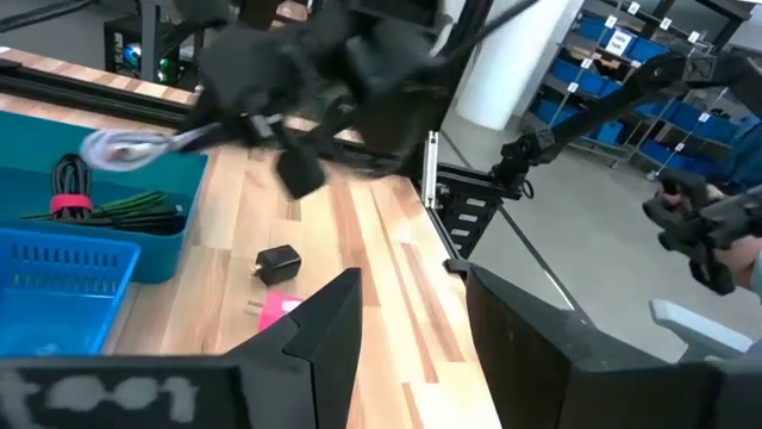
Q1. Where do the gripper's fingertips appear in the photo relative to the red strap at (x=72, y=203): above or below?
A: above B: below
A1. B: below

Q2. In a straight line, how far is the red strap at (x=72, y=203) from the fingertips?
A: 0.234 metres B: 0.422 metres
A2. B: 0.422 metres

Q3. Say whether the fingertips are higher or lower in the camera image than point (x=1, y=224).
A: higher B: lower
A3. B: lower

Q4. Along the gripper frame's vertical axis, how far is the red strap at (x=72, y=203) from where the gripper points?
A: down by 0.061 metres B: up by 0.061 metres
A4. A: down by 0.061 metres

